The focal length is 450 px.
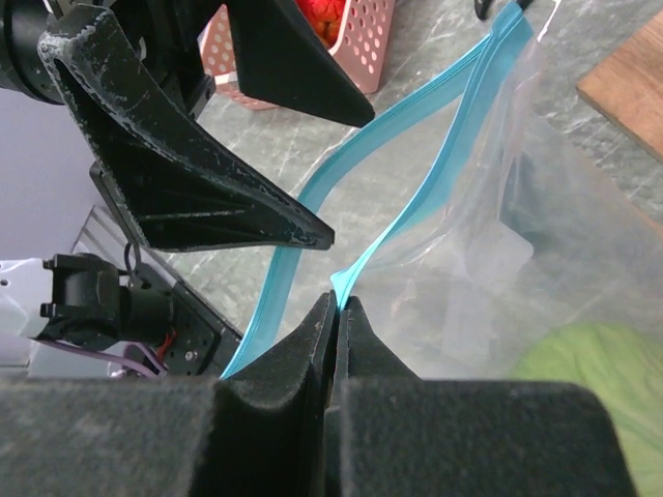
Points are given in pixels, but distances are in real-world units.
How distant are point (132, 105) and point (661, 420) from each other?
324 millimetres

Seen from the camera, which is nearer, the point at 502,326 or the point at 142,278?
the point at 502,326

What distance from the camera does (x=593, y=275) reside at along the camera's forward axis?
0.305 metres

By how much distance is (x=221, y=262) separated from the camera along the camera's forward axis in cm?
54.0

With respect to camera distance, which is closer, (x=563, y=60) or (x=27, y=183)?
(x=563, y=60)

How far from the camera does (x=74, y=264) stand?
456 millimetres

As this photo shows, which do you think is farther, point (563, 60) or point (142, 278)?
point (142, 278)

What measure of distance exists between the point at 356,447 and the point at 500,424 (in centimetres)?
1.0

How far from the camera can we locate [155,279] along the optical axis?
58.6 centimetres

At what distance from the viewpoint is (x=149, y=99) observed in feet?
0.473

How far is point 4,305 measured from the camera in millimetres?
407

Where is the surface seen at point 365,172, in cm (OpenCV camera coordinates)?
(3.4, -7.6, 44.6)

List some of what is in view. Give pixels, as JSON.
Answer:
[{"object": "zipper", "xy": [398, 114]}]

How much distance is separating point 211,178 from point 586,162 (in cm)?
28.8

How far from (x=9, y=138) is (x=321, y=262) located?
0.498 m

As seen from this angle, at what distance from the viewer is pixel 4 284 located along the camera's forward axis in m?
0.414

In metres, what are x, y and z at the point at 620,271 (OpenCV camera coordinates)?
(0.198, 0.016, 0.296)

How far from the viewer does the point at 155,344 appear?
21.02 inches
